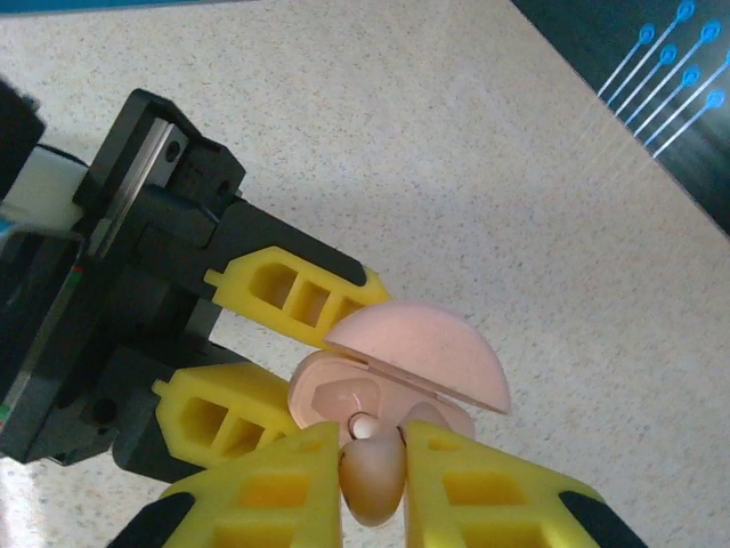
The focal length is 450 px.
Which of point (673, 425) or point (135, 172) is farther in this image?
point (673, 425)

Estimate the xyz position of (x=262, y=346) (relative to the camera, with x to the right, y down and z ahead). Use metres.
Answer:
(-0.078, 0.051, 0.334)

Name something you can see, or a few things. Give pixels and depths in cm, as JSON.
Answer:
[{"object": "case", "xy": [329, 401], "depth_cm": 10.7}, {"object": "pink earbud", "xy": [372, 488], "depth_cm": 8.2}]

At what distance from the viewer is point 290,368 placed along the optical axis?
1.085ft

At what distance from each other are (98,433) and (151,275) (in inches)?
1.89

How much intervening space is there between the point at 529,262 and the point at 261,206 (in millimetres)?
254

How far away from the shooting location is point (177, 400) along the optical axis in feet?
0.344

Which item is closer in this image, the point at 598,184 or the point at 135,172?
the point at 135,172

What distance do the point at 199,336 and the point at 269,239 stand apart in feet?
0.172

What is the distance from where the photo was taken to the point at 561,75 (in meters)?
0.590

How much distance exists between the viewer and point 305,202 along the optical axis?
407 millimetres

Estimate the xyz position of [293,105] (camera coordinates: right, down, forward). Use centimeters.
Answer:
(-7.6, -18.0, 46.4)

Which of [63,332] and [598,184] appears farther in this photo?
[598,184]

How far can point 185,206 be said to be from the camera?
107mm

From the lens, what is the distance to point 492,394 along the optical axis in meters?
0.097

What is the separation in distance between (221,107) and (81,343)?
0.395 metres

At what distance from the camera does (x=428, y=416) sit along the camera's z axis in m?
0.109

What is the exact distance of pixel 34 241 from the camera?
0.099 metres
